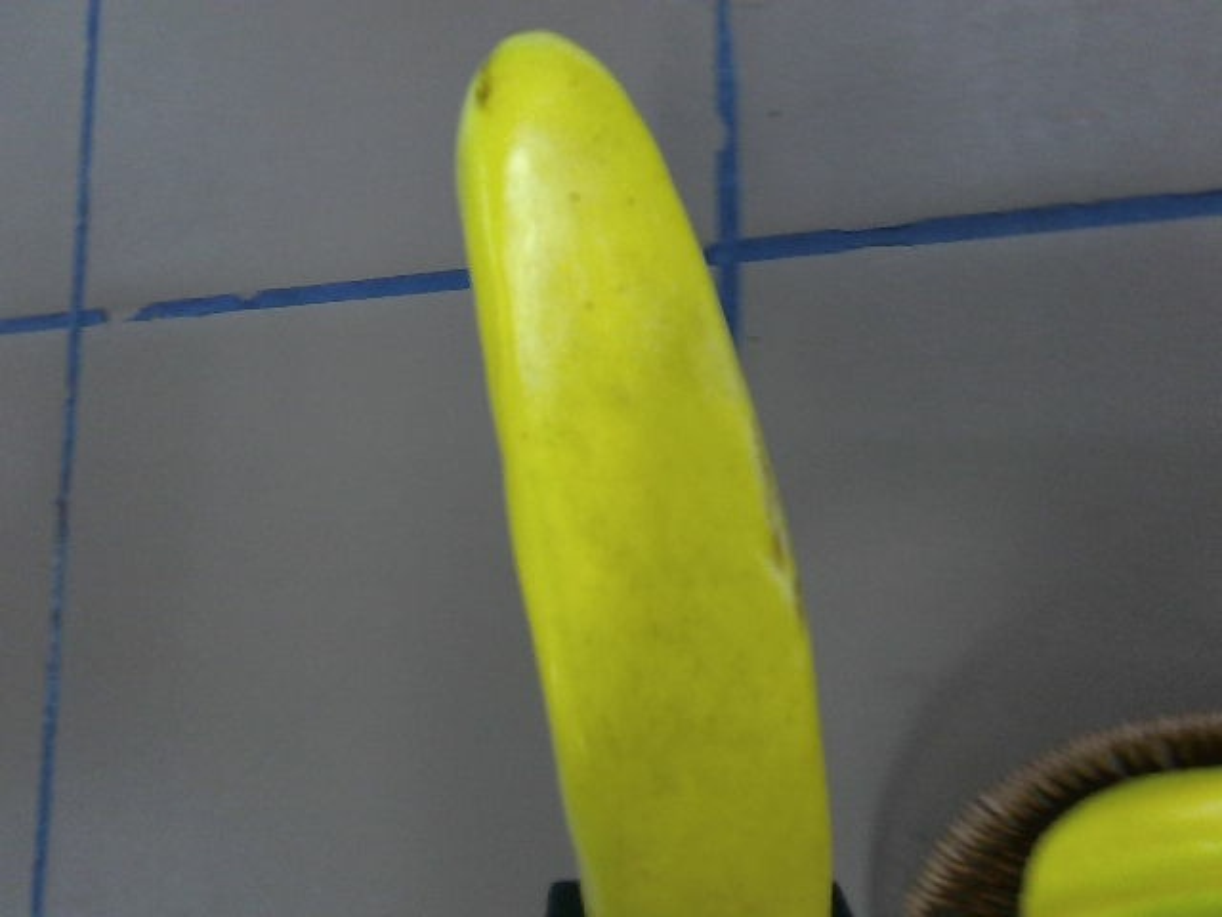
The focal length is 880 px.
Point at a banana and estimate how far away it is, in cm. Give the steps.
Pixel: (646, 526)
Edges: (509, 506), (767, 455)
Apparent size = √((767 - 509)² + (506 - 455)²) = 263 px
Physical size ≈ 3.8 cm
Depth = focal length · physical size / apparent size = 880 · 3.8 / 263 = 12.7 cm
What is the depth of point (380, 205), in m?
0.446
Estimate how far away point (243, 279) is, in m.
0.476
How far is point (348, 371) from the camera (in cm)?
44.5
